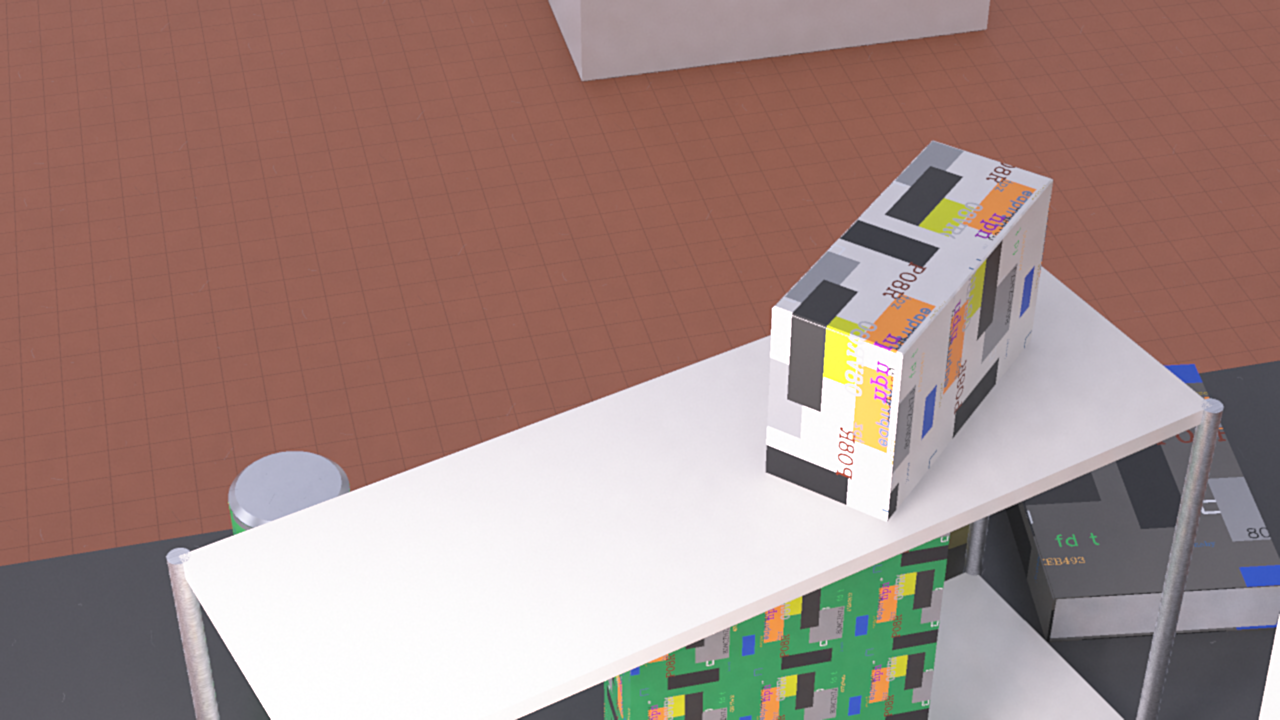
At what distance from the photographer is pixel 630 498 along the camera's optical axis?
1.029 meters

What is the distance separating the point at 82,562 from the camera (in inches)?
53.25

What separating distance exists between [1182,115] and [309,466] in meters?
2.082

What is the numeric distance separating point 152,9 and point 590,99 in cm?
69.4

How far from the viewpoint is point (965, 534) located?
53.53 inches

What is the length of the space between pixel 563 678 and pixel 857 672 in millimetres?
233

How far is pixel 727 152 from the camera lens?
2990 mm

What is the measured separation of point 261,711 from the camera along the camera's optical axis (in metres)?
1.259

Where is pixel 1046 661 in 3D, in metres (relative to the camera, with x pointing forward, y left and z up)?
(1.275, -0.232, -0.172)

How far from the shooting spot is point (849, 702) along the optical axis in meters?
1.138

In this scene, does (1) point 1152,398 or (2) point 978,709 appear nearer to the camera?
(1) point 1152,398

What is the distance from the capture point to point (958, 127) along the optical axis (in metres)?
3.037

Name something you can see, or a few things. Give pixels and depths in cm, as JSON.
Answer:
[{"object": "box", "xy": [904, 328], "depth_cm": 96.9}]

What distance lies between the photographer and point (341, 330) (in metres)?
2.690

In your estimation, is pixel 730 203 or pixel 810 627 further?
pixel 730 203

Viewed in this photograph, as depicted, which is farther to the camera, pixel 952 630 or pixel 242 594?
pixel 952 630

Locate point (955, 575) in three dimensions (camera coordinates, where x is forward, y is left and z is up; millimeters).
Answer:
(1343, -189, -129)

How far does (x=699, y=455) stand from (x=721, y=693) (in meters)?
0.135
